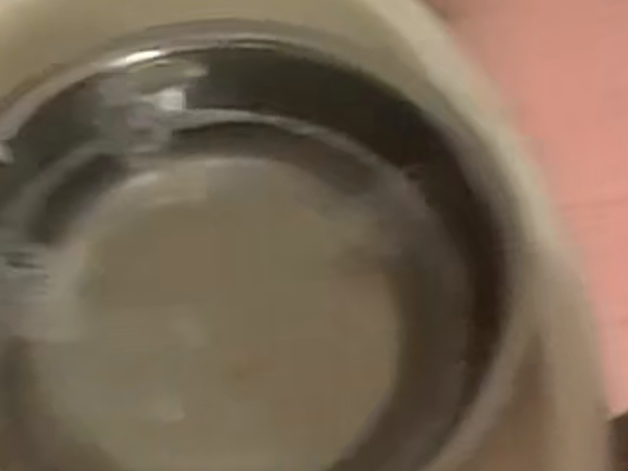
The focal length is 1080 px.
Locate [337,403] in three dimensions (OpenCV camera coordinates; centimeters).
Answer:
(1.5, 11.0, 70.5)

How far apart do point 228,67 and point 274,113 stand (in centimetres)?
4.7

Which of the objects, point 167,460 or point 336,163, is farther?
point 336,163

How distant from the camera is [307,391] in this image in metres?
0.705

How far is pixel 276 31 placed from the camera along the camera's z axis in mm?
765

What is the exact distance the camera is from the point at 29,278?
72.7 cm

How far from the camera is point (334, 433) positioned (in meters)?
0.699

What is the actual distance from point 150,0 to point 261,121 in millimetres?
135

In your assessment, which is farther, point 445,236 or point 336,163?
point 336,163

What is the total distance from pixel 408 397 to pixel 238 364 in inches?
4.43

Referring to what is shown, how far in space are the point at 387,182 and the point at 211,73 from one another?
0.503 feet

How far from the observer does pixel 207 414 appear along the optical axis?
68.8 centimetres

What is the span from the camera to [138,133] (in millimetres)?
786

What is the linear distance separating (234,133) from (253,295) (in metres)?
0.135

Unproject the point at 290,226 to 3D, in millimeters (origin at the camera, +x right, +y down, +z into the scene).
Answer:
(-17, -6, 763)

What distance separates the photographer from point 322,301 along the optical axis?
733mm

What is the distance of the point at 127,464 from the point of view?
2.188 feet

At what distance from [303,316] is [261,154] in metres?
0.136

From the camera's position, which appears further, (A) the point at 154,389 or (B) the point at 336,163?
(B) the point at 336,163

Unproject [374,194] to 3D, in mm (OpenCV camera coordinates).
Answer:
(43, -29, 770)

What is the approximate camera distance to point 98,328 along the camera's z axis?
70.8 cm
